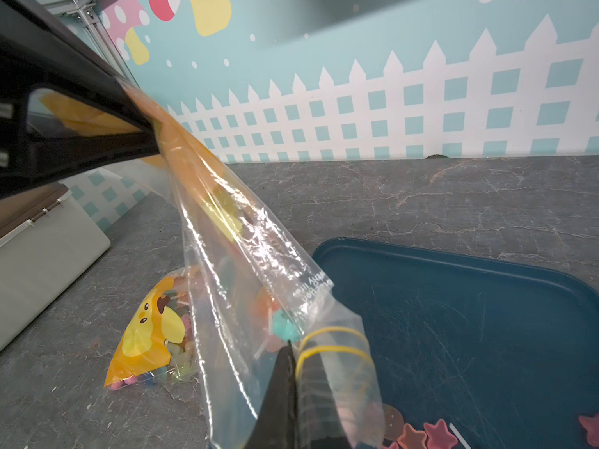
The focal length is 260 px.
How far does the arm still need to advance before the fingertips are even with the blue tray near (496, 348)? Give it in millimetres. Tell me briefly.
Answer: Roughly 93 mm.
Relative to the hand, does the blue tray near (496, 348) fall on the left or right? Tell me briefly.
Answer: Right!
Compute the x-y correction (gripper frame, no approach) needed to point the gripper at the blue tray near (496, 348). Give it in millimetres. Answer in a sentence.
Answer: Move 172 mm right and 105 mm down.
